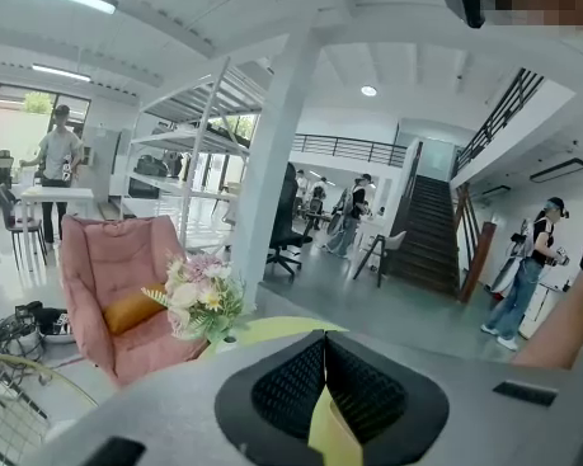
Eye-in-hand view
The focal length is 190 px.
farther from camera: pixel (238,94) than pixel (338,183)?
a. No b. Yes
a.
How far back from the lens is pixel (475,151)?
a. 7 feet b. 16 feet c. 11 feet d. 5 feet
c.
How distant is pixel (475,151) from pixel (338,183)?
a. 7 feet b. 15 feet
b.
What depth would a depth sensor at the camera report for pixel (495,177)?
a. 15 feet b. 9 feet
b.
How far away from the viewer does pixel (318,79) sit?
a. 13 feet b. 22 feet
b.
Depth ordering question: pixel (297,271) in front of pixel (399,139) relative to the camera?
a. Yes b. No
a.
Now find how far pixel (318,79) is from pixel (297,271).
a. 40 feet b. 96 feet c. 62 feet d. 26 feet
d.
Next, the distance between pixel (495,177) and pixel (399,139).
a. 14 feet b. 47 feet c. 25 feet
a.
